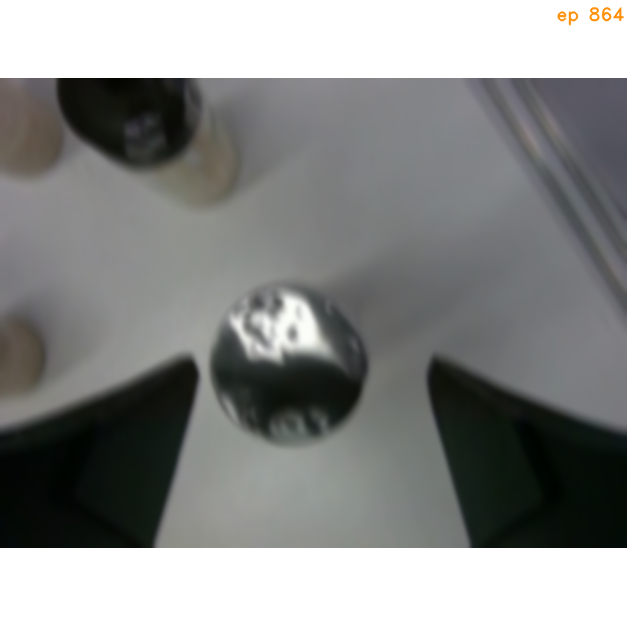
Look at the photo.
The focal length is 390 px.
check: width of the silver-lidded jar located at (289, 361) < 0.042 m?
no
